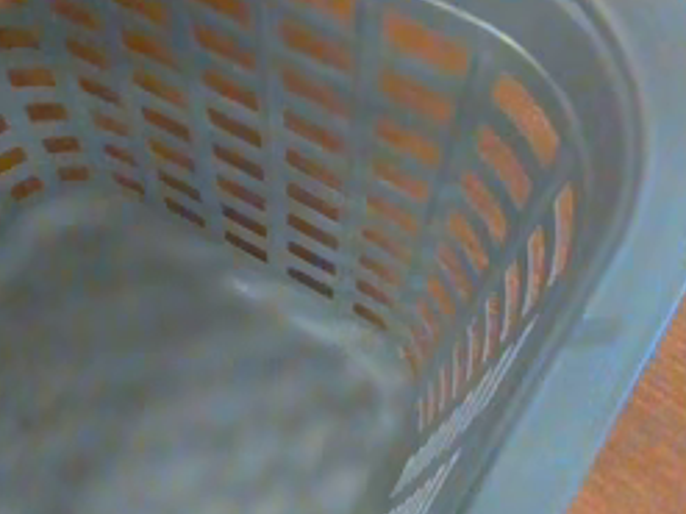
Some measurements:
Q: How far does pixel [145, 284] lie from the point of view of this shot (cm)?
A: Around 45.2 cm.
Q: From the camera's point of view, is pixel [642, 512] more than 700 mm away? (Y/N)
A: N.
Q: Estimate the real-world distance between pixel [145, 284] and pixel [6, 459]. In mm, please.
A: Around 107 mm.
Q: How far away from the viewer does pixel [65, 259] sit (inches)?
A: Around 18.0 in.
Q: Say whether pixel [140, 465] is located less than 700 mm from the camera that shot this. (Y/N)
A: Y.
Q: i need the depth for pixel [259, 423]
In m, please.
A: Around 0.422 m.
